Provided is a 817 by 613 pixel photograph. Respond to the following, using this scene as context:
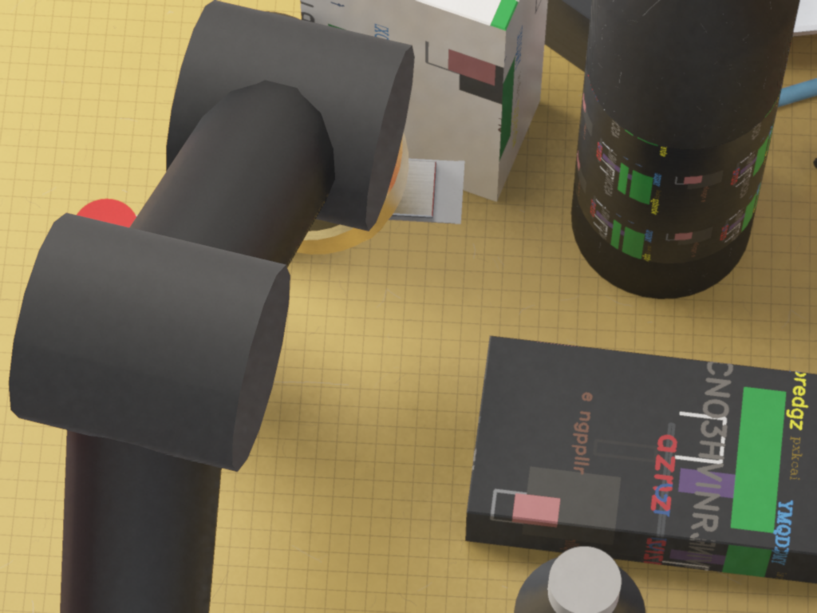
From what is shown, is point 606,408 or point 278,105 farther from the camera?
point 606,408

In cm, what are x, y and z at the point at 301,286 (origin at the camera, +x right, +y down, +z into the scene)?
(-5.2, -1.0, 158.2)

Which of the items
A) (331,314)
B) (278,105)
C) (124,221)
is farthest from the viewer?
(331,314)

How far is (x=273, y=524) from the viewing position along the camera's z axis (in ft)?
5.022

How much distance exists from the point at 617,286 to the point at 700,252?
5.9 cm

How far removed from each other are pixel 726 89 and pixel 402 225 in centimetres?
25.1

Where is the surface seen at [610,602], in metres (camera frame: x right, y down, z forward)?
(0.084, 0.123, 1.361)

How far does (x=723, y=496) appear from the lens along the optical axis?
149.6 centimetres

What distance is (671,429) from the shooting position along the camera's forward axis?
4.953 ft

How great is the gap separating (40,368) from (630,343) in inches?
22.08

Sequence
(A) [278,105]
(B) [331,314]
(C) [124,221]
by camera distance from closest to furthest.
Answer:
1. (A) [278,105]
2. (C) [124,221]
3. (B) [331,314]

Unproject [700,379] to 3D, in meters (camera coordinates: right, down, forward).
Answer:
(0.135, 0.034, 1.520)

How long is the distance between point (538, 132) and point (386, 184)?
402 mm

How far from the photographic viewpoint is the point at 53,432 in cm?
155.0

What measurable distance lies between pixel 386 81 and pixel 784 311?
0.452m

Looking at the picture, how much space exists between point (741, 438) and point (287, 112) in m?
0.419

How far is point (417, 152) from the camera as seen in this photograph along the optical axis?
5.204 ft

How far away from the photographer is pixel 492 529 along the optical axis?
1508mm

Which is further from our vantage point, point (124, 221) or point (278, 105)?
point (124, 221)

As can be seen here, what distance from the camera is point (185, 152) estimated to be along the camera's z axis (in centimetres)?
114.6

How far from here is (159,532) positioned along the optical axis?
110.8 centimetres

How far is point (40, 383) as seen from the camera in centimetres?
105.8
